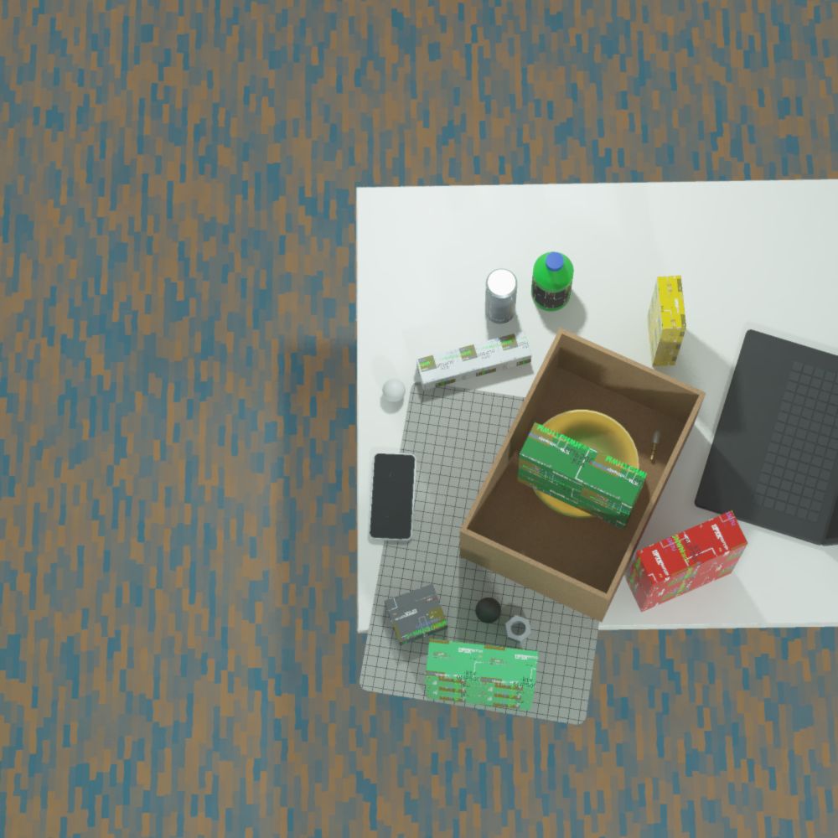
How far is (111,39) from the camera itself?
4504 mm

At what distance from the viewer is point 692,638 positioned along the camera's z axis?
13.409 ft

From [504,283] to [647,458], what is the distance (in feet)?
1.255

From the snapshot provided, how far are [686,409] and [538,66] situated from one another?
130.5 centimetres

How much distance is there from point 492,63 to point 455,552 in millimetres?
1446

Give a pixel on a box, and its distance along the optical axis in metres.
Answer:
(480,674), 3.160 metres

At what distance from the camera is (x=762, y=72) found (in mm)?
4454

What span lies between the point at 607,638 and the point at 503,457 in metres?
0.879

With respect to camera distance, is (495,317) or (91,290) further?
(91,290)

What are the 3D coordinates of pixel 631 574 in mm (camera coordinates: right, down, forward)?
(345, 252, 3339)

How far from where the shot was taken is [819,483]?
344.1cm

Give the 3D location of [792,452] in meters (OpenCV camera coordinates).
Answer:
(0.628, 0.057, 3.457)

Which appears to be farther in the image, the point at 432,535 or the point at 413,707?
the point at 413,707

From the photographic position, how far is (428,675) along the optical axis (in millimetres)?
3161

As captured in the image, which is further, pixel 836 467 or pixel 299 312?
pixel 299 312

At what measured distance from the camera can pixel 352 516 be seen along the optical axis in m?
4.173

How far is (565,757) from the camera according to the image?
13.191ft

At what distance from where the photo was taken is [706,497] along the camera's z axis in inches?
135.35
